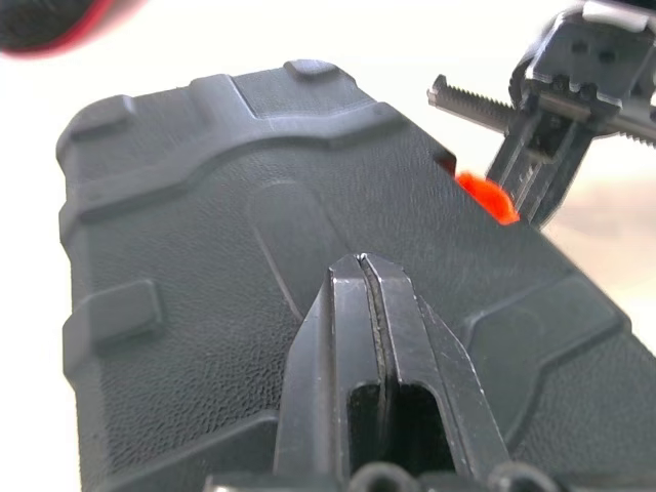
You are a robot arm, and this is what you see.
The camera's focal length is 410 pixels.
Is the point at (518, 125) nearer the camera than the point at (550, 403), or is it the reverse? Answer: The closer one is the point at (550, 403).
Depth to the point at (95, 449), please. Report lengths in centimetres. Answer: It's about 8.8 cm away.
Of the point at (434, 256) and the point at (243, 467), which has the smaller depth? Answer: The point at (243, 467) is closest.
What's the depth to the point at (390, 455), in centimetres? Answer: About 6.2 cm from the camera.
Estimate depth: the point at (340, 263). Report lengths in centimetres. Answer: I'd estimate 9.0 cm.
